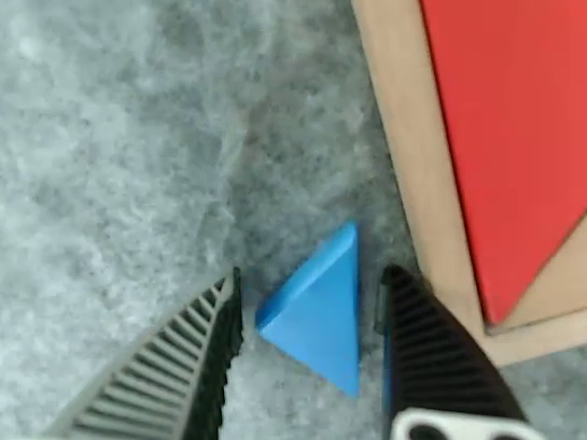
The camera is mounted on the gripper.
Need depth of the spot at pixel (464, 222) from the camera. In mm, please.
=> The distance between the lens and the spot at pixel (464, 222) is 118 millimetres.
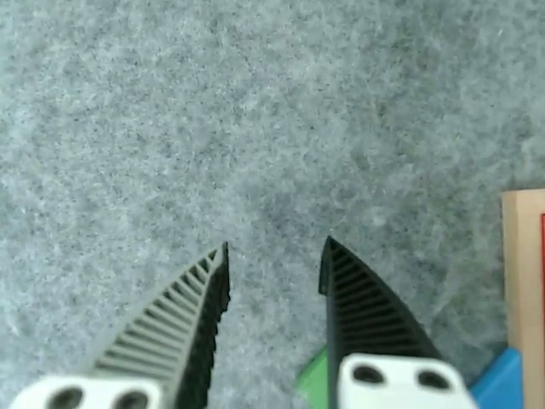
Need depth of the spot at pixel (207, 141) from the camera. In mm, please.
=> The distance between the lens and the spot at pixel (207, 141) is 152 millimetres.
